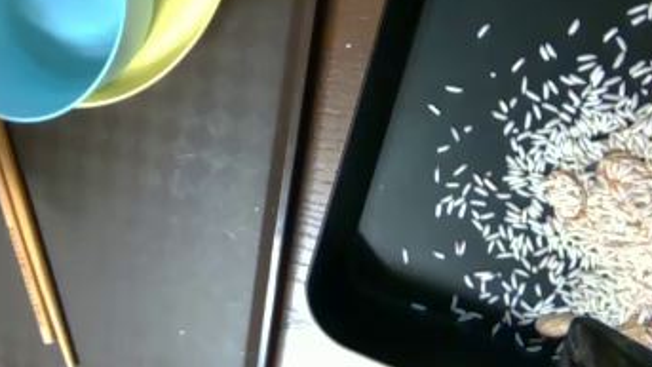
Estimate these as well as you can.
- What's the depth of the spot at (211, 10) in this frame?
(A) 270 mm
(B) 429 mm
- A
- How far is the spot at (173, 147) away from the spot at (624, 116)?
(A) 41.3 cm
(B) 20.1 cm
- B
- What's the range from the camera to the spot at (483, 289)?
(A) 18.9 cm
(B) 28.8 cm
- B
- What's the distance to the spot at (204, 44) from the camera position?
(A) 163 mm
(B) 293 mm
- B
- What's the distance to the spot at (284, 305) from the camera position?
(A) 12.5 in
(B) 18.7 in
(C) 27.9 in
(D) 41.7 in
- A
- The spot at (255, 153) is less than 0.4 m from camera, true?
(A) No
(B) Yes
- B
